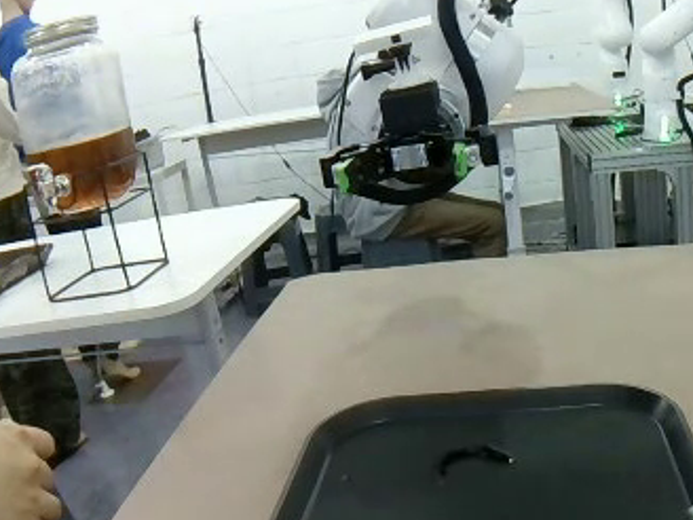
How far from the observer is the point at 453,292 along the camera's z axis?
83.8 centimetres

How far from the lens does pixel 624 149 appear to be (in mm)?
2390

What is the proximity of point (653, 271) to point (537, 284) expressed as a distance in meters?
0.137

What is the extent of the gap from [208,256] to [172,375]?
2043 millimetres

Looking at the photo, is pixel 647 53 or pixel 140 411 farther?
pixel 140 411

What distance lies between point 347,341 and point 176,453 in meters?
0.229

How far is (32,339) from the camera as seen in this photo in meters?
0.975

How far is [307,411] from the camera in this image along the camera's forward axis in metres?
0.617

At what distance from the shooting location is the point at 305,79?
4.165 metres

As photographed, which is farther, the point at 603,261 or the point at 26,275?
the point at 26,275

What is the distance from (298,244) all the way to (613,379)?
3.113 meters

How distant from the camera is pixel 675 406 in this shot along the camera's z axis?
482 millimetres

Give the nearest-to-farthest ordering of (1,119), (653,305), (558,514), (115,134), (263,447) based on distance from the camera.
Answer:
(558,514)
(263,447)
(653,305)
(115,134)
(1,119)

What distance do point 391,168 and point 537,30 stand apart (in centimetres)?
354.4

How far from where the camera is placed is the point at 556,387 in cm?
54.8

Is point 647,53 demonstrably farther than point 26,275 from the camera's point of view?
Yes

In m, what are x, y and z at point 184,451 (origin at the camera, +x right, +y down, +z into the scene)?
(-0.130, 0.147, 0.580)

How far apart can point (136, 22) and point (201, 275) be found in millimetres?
3575

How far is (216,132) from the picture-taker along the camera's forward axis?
140.27 inches

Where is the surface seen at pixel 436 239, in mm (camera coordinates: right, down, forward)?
(316, -74, 2700)

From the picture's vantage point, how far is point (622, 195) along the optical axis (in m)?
2.701

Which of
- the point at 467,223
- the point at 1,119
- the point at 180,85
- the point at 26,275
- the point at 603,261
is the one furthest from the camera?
the point at 180,85

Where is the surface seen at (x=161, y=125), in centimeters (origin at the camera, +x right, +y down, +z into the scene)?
(-109.6, -79.3, 438.0)
